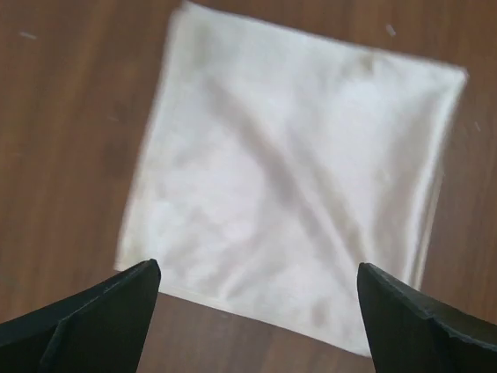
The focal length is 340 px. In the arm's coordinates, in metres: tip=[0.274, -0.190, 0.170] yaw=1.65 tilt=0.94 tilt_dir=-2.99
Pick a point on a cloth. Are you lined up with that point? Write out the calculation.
Cloth: pixel (288, 167)
Spot straight below the gripper: (281, 258)
Gap right in the picture ~ 0.007 m
Gap up in the picture ~ 0.080 m
Picture right, in the arm's axes = (cos(yaw), sin(yaw)) = (cos(1.65), sin(1.65)) = (-0.079, 0.997)
Picture up, in the arm's axes = (-sin(yaw), cos(yaw)) = (-0.997, -0.079)
Move = gap right * picture right + gap up * picture up = 0.007 * (-0.079, 0.997) + 0.080 * (-0.997, -0.079) = (-0.080, 0.001) m
New position = tip + move = (0.274, -0.190) + (-0.080, 0.001) = (0.194, -0.189) m
Length of the move = sqrt((-0.080)**2 + 0.001**2) = 0.080 m
Lined up (within 0.02 m)? 0.080 >= 0.02, so no
